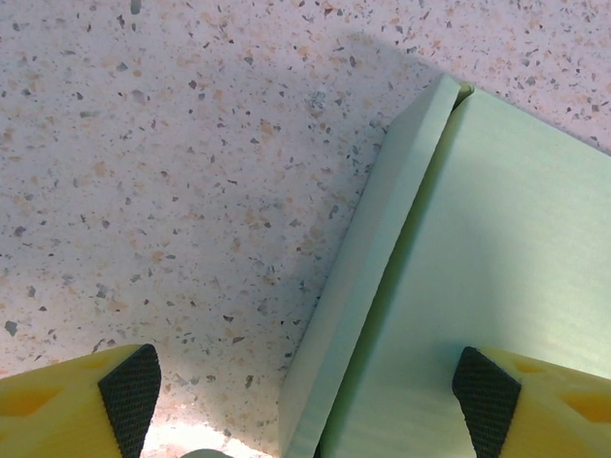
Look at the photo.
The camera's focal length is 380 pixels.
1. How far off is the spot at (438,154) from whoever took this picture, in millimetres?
92
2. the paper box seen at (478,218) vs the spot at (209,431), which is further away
spot at (209,431)
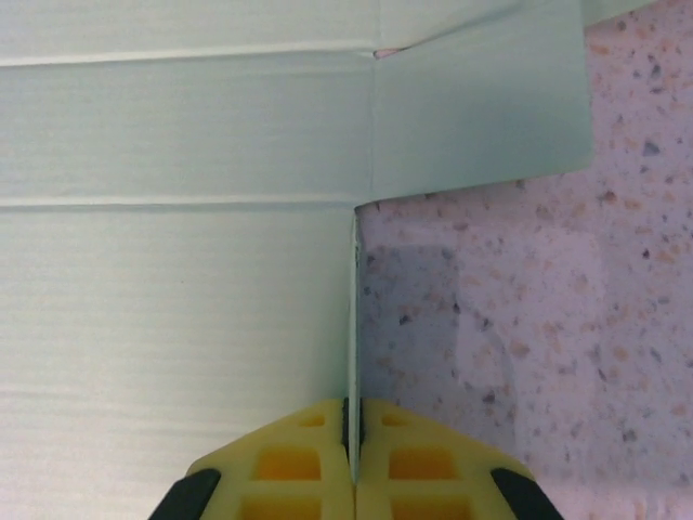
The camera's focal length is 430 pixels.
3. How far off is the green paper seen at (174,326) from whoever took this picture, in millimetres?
105
